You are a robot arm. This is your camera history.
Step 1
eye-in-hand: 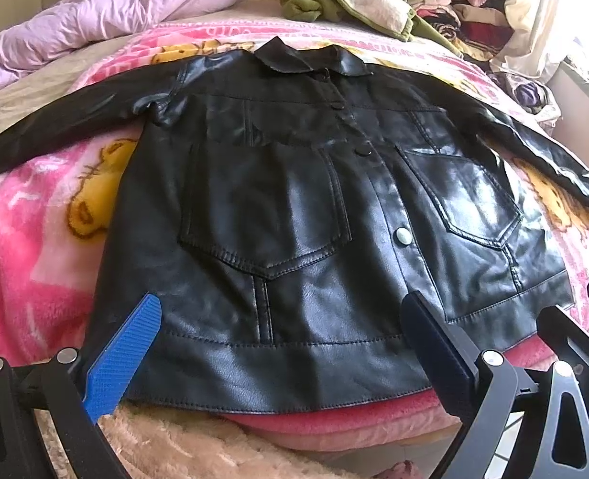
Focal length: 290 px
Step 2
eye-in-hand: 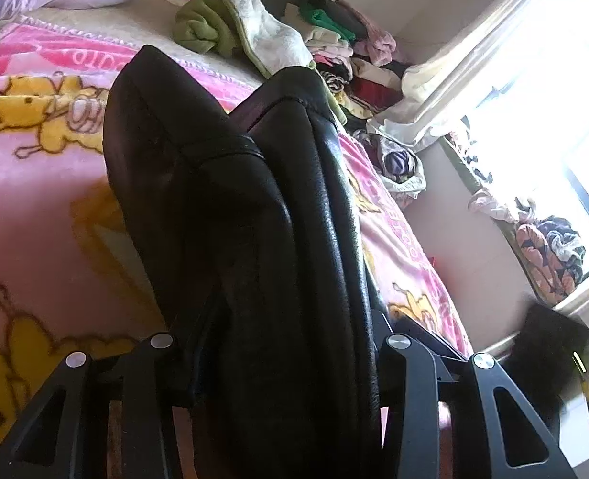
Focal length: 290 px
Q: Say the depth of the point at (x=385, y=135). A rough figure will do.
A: That's 1792 mm.
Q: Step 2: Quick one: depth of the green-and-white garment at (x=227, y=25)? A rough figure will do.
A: Approximately 686 mm.
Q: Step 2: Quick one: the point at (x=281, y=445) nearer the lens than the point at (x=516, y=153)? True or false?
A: true
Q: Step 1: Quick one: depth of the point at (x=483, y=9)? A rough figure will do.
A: It's 1143 mm away.
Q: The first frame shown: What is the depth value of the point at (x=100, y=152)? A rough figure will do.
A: The camera is 271 mm from the point at (x=100, y=152).
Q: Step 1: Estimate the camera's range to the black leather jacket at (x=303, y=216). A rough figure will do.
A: Maybe 231 mm.
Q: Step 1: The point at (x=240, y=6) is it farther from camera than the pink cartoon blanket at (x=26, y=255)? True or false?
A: true
